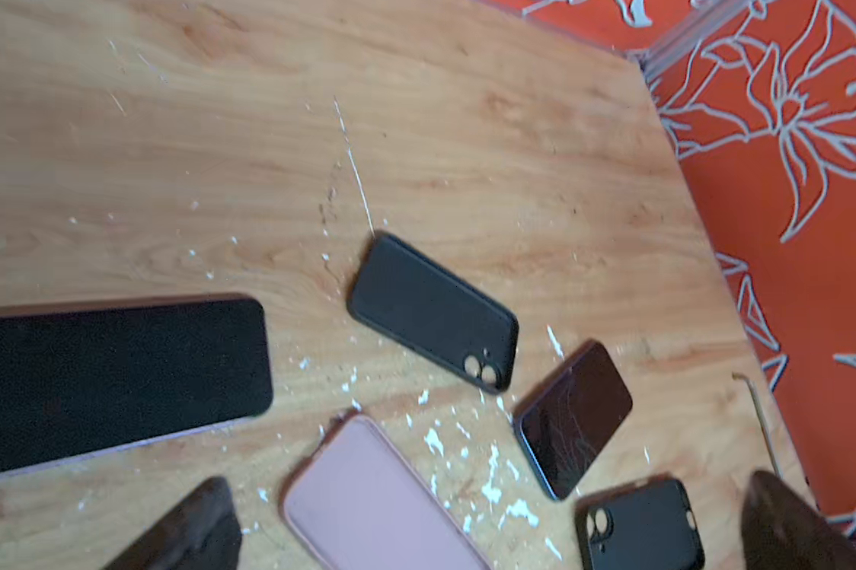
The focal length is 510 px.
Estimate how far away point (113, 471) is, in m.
0.265
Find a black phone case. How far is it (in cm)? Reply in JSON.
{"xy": [410, 300], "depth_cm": 41.1}
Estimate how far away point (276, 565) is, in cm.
29.0
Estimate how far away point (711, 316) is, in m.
0.678
